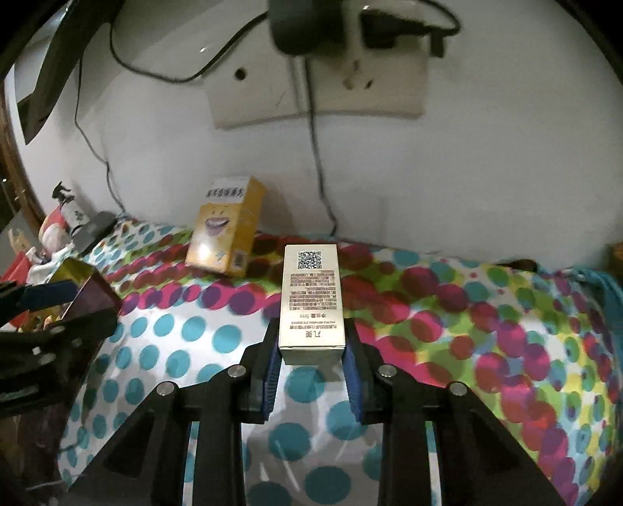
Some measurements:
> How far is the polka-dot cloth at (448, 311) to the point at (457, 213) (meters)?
0.078 metres
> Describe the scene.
A gripper with black jaws is around a small cream box with printed text and a square code, above a surface covered in colourful polka-dot cloth. A yellow and white box stands behind it against a pale wall, with assorted items to the left. Black cables hang from a socket plate on the wall.
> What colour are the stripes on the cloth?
The cloth has polka dots rather than stripes, in colours such as teal, pink and purple.
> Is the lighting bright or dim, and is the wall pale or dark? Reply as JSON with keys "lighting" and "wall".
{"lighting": "dim", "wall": "pale"}
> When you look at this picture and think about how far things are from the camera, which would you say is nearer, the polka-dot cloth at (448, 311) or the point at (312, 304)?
the point at (312, 304)
